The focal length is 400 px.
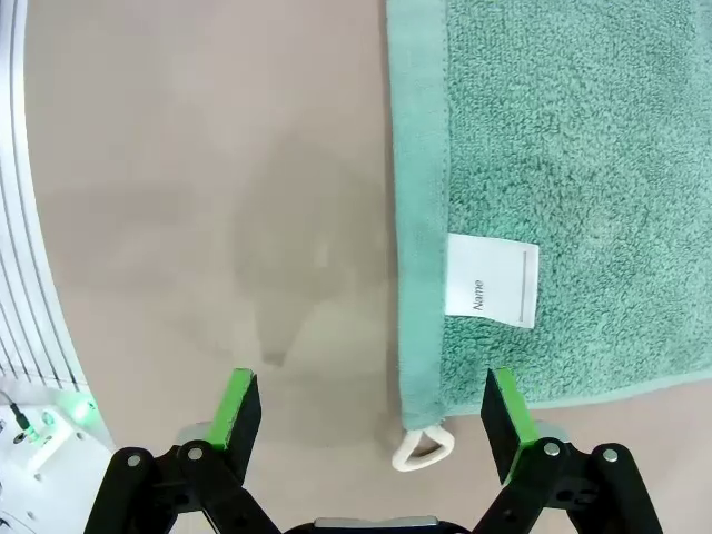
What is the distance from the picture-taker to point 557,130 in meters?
0.121

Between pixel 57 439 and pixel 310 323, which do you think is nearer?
pixel 310 323

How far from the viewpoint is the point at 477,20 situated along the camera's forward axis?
0.356 ft

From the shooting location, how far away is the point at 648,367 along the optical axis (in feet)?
0.505

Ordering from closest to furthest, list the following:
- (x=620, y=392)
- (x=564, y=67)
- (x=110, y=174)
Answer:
(x=564, y=67) < (x=110, y=174) < (x=620, y=392)

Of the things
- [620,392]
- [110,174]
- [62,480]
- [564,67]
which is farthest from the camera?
[62,480]

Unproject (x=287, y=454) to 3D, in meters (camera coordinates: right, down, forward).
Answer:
(-0.034, 0.087, 0.179)

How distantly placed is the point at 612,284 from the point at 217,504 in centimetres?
15.5

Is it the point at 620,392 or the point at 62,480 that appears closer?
the point at 620,392

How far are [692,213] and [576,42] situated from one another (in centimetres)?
8.6

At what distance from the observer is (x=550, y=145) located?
0.123m

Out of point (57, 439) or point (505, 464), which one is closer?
point (505, 464)

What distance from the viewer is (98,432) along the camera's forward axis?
35.3 centimetres

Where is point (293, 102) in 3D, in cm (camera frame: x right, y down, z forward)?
(-2.1, -5.6, 12.3)

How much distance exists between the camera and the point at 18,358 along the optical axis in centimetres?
34.4

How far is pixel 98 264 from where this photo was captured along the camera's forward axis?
14.7 cm

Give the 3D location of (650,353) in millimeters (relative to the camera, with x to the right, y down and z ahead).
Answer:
(136, 37, 151)

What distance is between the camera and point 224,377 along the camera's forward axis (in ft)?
0.537

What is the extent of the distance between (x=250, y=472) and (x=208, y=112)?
0.555ft

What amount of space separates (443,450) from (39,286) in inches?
15.01

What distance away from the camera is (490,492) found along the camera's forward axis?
7.30 inches

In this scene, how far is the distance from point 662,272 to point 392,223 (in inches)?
4.65
